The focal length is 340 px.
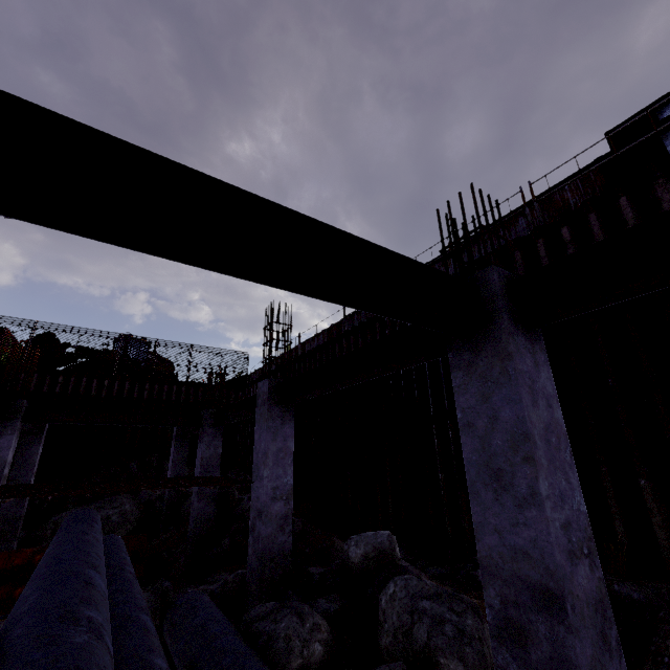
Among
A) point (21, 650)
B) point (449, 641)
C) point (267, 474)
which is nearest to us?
point (21, 650)

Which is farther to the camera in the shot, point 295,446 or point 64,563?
point 295,446

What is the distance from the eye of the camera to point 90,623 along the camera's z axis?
6.70ft

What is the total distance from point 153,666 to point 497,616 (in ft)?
9.04

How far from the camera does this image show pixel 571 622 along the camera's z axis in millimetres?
2096

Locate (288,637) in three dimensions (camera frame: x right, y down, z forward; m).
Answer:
(-0.52, 3.39, 3.76)

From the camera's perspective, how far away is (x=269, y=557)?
5859 mm

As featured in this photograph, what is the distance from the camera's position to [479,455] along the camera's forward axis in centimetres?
278

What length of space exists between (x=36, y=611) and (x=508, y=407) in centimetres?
354

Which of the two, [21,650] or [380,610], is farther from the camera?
[380,610]

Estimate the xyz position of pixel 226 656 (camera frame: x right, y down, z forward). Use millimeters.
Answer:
(-1109, 3296, 3430)

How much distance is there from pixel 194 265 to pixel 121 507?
1693 cm

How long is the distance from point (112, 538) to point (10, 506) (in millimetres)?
7132

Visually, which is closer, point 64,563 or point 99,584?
point 99,584

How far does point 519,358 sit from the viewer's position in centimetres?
274

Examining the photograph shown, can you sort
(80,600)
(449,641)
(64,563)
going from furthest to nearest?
1. (449,641)
2. (64,563)
3. (80,600)

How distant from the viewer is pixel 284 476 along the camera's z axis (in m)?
6.43

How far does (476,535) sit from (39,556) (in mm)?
11241

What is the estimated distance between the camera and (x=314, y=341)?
20359 mm

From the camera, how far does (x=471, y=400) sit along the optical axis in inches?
115

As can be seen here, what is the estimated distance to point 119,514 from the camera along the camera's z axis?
14.0 metres

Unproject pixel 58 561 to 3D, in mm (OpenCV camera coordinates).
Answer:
(-2691, 2203, 3256)

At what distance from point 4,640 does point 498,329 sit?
12.7 feet
